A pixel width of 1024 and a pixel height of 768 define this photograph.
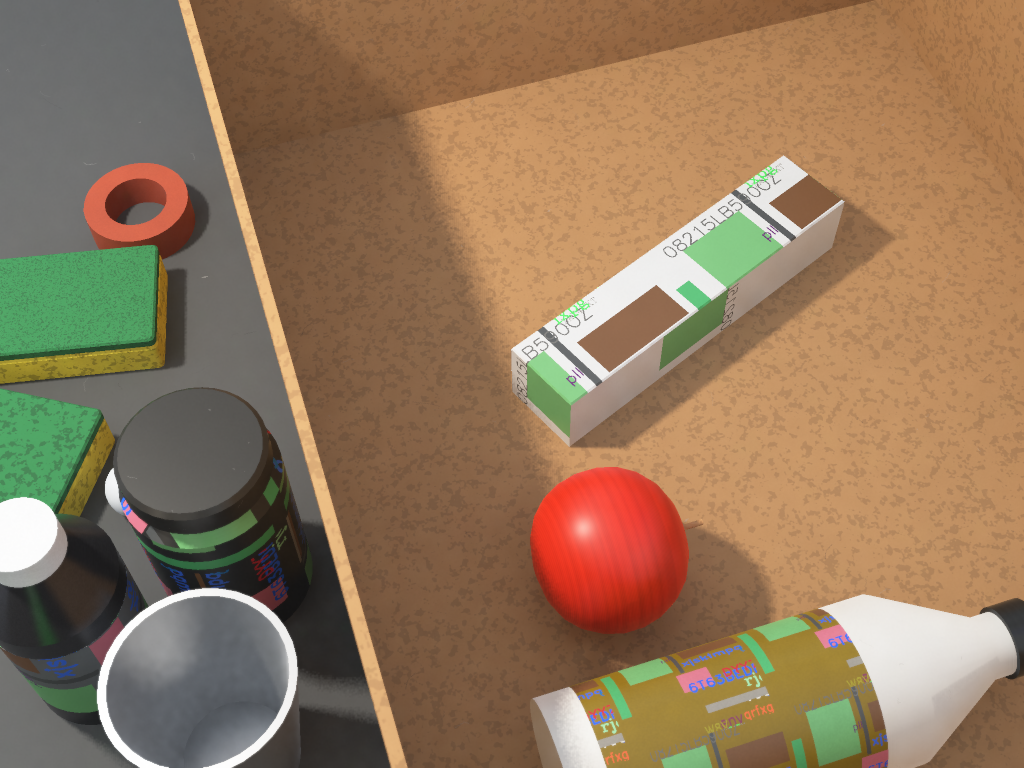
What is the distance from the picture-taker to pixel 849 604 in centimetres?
54.5

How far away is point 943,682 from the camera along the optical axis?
52.3 centimetres

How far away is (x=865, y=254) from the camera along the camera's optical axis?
714 mm

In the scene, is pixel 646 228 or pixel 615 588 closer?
pixel 615 588

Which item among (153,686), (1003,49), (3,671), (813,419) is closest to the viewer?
(153,686)

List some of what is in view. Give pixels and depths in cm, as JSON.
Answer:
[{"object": "box", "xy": [674, 299], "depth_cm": 65.3}]

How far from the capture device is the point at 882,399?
26.18 inches

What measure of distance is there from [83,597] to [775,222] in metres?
0.37

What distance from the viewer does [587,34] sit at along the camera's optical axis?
0.77m

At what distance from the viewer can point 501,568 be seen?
2.029 ft

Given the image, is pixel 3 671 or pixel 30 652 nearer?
pixel 30 652

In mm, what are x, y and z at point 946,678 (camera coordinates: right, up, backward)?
(165, -112, -524)

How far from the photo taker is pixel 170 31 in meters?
0.82

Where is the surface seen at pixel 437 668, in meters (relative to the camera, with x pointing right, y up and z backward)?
(-0.032, -0.122, -0.593)

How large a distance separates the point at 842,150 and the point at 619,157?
0.12m

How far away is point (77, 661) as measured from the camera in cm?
53.2

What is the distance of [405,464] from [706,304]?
0.526ft

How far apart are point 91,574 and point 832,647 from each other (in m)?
0.28
